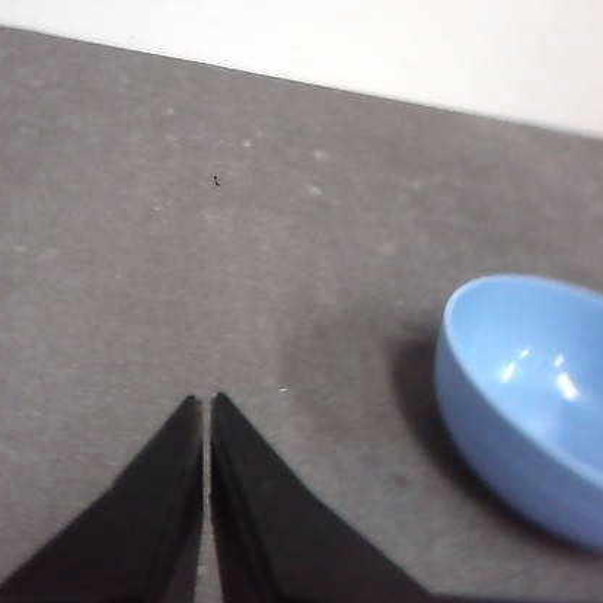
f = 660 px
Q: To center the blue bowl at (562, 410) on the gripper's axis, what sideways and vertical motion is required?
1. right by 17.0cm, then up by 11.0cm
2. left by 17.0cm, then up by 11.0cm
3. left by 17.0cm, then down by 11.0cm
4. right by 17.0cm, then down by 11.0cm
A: 4
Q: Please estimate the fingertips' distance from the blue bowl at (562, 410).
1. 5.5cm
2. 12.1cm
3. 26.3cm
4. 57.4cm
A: 3
